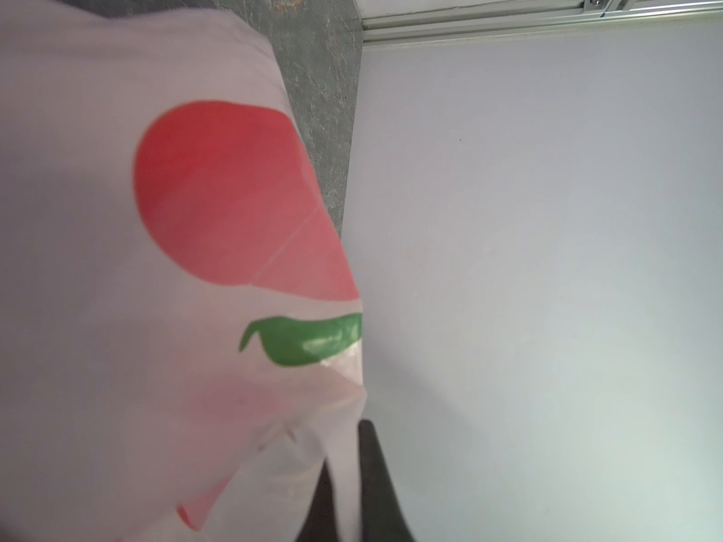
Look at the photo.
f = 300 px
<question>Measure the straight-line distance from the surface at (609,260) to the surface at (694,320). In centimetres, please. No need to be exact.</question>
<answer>14cm</answer>
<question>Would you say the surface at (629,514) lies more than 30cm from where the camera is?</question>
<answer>Yes</answer>
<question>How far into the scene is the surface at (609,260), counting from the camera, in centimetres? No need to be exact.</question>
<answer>51cm</answer>
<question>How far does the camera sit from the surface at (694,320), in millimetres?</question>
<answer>484mm</answer>
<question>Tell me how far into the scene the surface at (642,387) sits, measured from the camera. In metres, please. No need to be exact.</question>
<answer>0.50m</answer>
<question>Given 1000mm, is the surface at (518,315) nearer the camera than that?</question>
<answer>Yes</answer>
